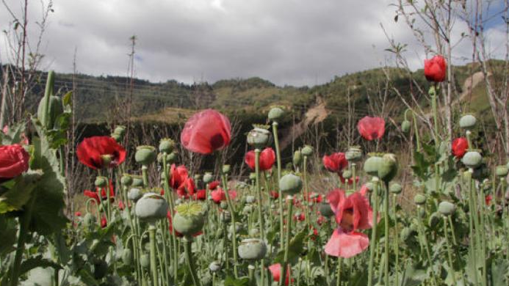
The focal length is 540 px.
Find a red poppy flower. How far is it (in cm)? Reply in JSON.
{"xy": [349, 224], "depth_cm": 90.7}
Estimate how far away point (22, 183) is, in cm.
57.8
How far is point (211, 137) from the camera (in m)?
0.927
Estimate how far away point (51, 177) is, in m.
0.613
